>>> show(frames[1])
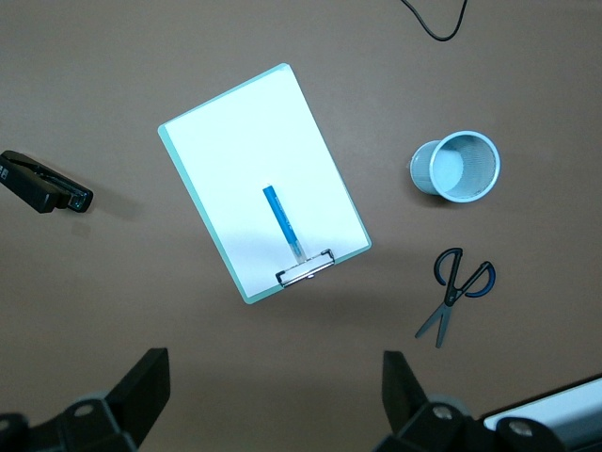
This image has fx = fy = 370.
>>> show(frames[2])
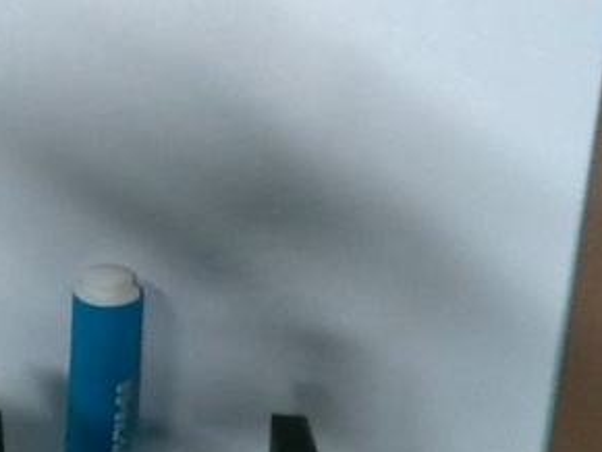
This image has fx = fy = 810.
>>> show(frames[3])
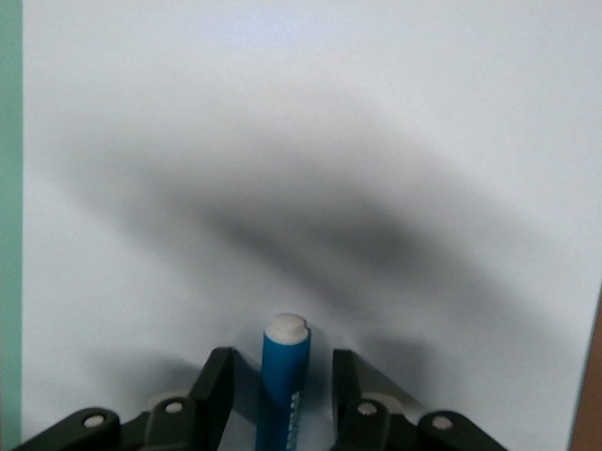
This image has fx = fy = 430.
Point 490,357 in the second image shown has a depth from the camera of 201mm.
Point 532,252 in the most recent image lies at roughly 146mm from the camera.
